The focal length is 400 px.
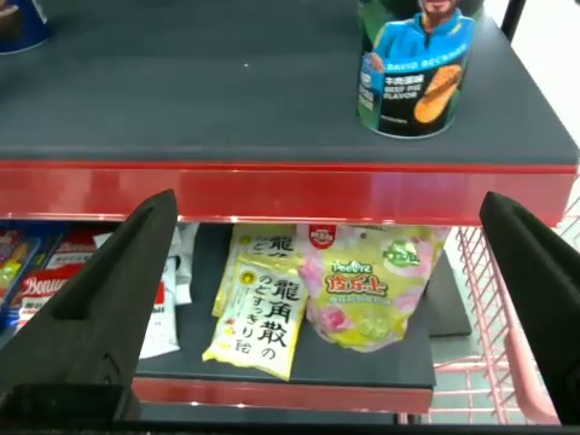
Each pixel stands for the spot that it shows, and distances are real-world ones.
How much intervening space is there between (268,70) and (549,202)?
0.745ft

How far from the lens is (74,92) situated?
31.9 centimetres

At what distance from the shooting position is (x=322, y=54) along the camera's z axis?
343 mm

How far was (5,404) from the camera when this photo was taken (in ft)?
0.202

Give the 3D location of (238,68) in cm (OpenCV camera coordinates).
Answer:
(-4.3, -12.5, 33.3)

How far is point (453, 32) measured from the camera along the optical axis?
0.670ft

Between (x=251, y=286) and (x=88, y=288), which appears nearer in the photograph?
(x=88, y=288)

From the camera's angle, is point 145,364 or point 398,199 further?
point 145,364

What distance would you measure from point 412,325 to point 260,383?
0.247 metres

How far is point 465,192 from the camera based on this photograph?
24.7 cm

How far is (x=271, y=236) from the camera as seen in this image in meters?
0.722

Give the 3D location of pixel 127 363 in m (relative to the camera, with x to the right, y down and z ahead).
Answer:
(-0.037, 0.033, 0.091)

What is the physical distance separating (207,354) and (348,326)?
0.213 metres

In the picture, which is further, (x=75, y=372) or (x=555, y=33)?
(x=555, y=33)

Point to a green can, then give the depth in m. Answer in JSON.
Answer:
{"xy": [413, 67], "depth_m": 0.218}

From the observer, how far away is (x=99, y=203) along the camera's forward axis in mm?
266

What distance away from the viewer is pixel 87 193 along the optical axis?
26.4cm

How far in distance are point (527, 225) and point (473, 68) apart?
0.816 feet
